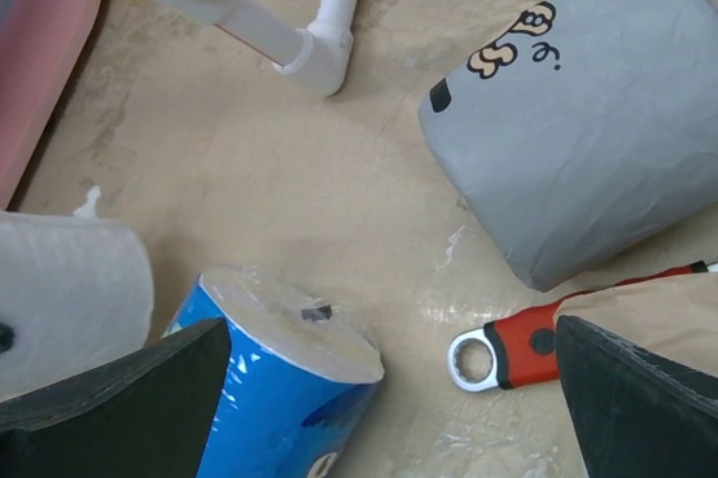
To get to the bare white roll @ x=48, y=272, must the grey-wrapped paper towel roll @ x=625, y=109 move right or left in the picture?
left
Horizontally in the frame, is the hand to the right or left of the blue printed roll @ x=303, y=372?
right
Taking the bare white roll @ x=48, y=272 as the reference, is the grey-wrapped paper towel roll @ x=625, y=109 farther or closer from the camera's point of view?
closer
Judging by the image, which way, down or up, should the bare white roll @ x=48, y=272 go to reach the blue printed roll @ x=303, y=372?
down
